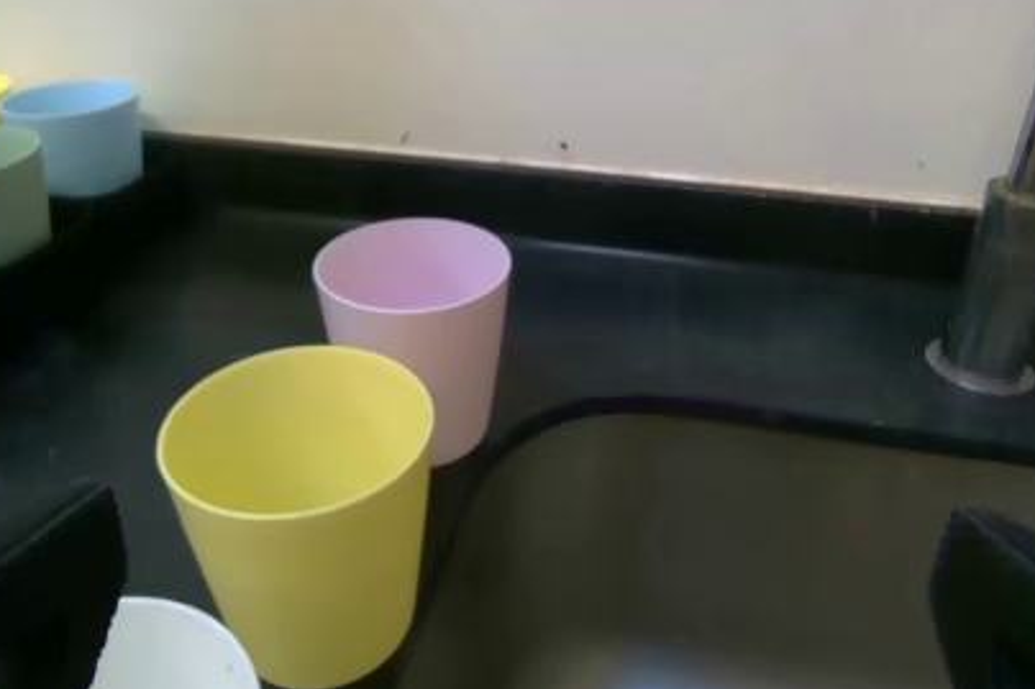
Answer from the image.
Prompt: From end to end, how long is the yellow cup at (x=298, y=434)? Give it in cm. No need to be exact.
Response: 10 cm.

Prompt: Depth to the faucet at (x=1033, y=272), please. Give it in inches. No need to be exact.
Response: 14 in.

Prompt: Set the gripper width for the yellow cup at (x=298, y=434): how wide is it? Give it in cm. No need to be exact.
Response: 7 cm.

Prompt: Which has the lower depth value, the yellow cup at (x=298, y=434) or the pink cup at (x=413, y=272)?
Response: The yellow cup.

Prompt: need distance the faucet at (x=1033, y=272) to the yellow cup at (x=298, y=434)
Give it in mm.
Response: 304 mm.

